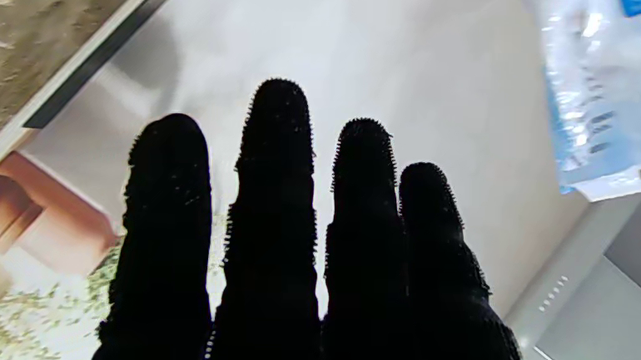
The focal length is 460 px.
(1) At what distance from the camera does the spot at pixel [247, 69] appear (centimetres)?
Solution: 59.3cm, roughly.
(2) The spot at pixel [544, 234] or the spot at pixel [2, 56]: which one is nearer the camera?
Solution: The spot at pixel [2, 56] sits closer.
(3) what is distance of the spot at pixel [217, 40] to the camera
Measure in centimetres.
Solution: About 58.7cm.
